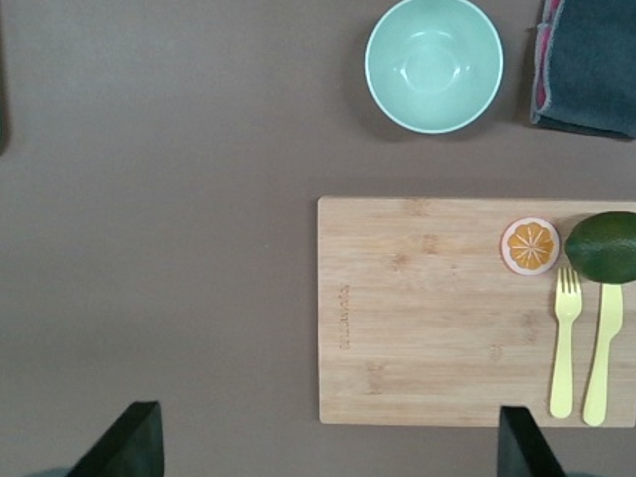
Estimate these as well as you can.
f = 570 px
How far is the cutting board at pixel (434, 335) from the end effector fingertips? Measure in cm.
42.5 centimeters
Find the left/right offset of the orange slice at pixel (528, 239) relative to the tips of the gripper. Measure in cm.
right 16.5 centimeters
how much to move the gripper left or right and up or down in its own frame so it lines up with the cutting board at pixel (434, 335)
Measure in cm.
right 7.6 centimeters / down 11.3 centimeters
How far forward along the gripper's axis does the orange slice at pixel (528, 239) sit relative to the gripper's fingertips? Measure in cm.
39.1 centimeters
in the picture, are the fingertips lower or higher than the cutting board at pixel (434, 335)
lower
